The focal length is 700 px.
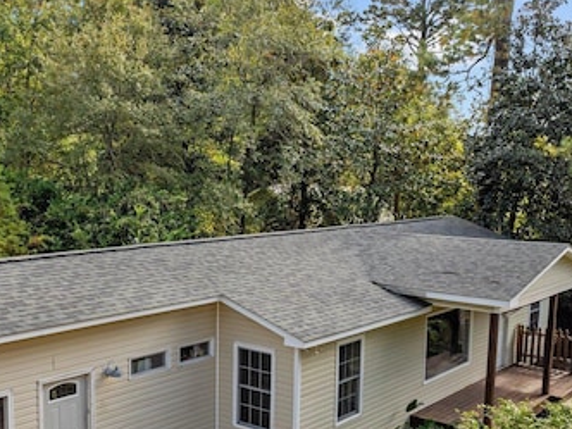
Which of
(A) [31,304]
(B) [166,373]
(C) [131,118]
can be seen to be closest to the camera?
(A) [31,304]

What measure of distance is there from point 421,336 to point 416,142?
1324 centimetres

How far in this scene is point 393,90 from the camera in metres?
25.5

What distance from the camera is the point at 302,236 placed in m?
16.0

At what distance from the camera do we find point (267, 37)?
866 inches

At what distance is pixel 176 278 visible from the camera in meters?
11.0

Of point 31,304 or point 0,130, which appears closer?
point 31,304

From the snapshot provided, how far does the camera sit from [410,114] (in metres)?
25.2

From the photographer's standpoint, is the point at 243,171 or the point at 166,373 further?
the point at 243,171

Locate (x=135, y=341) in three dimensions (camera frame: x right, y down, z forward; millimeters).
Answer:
(-2133, 1802, 9672)

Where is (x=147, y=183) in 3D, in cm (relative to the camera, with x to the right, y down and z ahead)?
(-416, -92, 2082)

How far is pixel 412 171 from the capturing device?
25.4 meters

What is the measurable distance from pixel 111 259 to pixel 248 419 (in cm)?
350

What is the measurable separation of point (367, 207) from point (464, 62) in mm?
6084

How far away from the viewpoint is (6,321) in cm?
794

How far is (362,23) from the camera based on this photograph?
33361mm

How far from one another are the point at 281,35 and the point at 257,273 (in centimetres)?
1182

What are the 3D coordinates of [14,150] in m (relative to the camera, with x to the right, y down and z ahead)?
(-8.42, -1.98, 21.36)

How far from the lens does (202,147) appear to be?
21872 mm

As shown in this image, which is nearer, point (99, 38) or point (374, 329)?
point (374, 329)

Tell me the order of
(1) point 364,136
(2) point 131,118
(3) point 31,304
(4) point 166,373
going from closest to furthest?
(3) point 31,304, (4) point 166,373, (2) point 131,118, (1) point 364,136

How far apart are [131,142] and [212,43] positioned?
4319 millimetres

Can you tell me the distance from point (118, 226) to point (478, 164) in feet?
37.1
